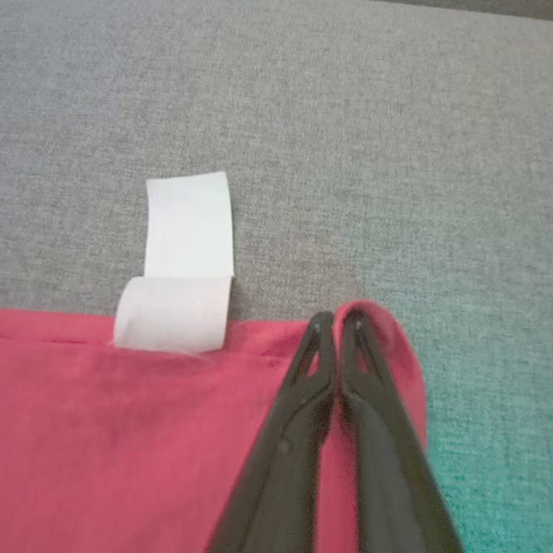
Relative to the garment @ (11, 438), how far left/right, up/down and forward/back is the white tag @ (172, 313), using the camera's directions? right by 4 cm, then up by 3 cm, then forward by 1 cm
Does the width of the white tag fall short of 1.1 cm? no
